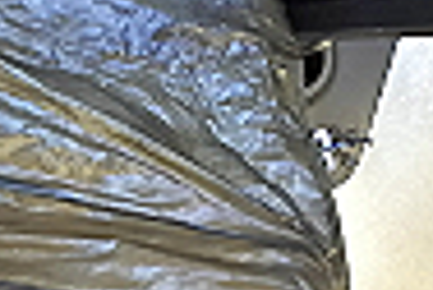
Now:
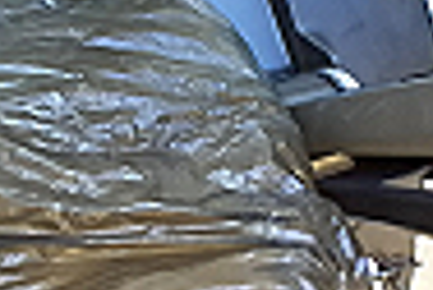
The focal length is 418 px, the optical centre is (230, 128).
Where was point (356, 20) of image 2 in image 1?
out of view
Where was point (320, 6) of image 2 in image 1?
out of view
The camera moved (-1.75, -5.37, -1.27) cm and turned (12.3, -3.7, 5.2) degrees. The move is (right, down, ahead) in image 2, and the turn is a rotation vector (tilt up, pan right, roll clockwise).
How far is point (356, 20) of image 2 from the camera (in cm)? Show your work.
Same point in image 1: out of view, so can't triangulate
Depth ≈ 54.8 cm
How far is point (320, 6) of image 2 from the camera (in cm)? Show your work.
Same point in image 1: out of view, so can't triangulate
Depth ≈ 52.9 cm
